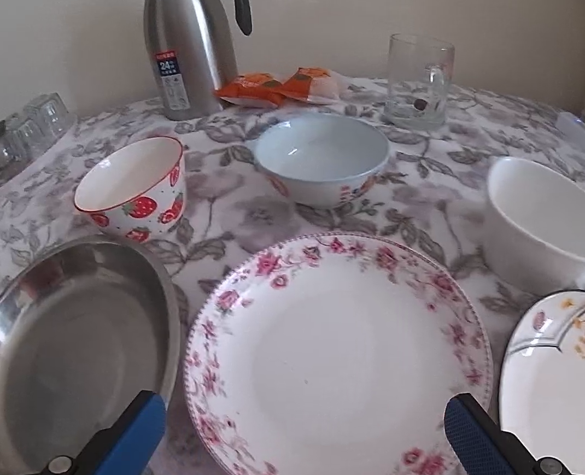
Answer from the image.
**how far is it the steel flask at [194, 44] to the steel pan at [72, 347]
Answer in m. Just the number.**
0.400

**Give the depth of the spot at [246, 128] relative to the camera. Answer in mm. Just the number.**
401

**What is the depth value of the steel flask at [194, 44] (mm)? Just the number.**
399

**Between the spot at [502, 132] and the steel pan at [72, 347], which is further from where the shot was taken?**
spot at [502, 132]

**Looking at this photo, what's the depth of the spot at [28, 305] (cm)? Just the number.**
24.4

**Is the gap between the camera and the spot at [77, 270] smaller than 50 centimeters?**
Yes.

